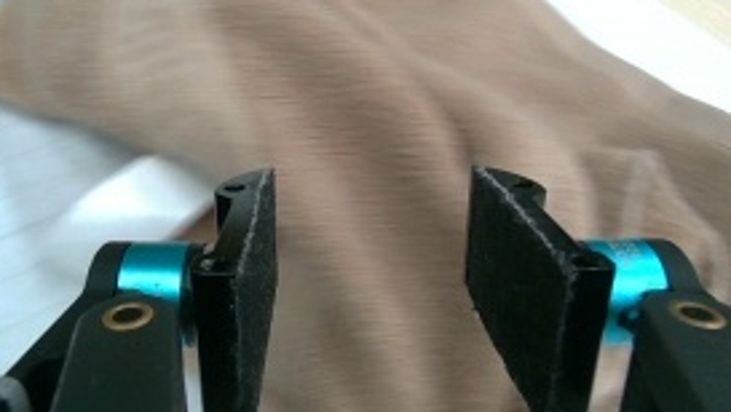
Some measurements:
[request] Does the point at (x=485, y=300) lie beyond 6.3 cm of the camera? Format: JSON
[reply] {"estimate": true}
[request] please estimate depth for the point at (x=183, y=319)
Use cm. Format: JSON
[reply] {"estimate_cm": 7.6}
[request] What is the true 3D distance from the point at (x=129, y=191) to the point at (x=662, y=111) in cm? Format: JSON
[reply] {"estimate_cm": 24.6}
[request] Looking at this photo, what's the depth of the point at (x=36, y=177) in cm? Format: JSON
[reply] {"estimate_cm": 23.4}
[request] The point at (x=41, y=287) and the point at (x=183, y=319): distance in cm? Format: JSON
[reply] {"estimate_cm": 16.3}
